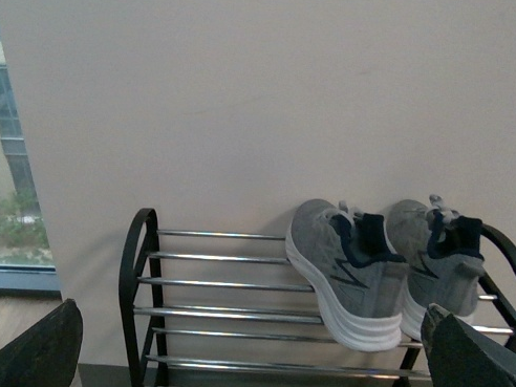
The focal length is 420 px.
- Tell me the gap between the fingertips and the shoes @ 347,275.
a. 37 cm
b. 18 cm
- a. 37 cm
